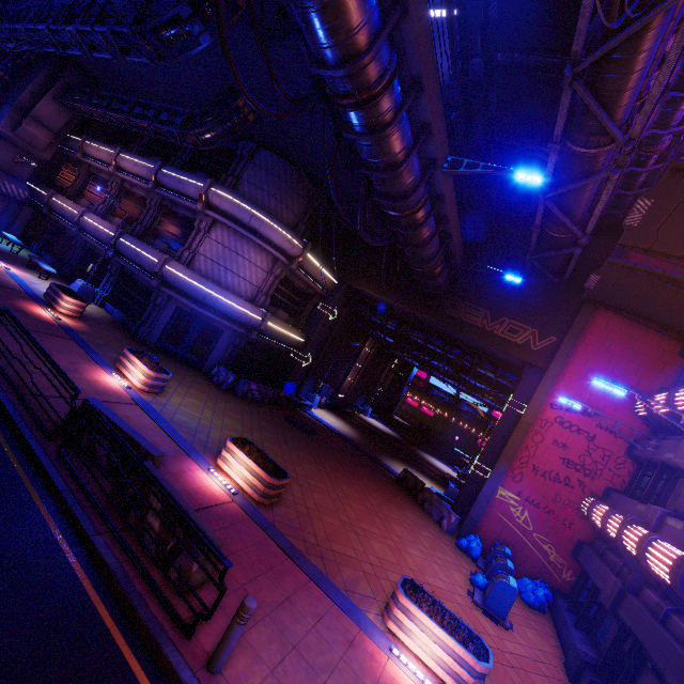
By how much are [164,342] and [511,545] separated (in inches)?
773

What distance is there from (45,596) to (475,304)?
793 inches

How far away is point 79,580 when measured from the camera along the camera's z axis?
5.26 metres

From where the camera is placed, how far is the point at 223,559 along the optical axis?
17.0 feet

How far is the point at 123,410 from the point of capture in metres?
10.4

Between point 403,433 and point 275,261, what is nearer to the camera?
point 275,261

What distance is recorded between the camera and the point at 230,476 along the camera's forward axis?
10.1 meters

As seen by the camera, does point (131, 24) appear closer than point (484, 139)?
Yes

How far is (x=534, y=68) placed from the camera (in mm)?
14203

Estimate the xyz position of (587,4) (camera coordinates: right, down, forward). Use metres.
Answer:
(5.31, -7.30, 7.40)

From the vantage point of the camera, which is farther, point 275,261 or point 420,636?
point 275,261

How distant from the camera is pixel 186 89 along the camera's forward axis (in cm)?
1766

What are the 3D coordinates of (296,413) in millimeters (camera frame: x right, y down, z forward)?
(-2926, 4578, 22031)

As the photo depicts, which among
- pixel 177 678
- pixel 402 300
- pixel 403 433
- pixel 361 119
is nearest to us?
pixel 177 678

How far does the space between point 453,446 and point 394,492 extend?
50.1 m

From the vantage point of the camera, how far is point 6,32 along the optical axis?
1546cm

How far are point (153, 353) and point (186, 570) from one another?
14.3 metres

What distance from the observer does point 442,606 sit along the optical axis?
8047mm

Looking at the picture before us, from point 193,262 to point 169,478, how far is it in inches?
516

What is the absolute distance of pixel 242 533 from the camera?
8008 mm

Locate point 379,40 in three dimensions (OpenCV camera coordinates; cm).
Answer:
(84, -669, 757)

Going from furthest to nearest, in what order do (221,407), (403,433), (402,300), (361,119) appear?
(403,433) > (402,300) > (221,407) > (361,119)

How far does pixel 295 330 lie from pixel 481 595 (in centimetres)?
1661
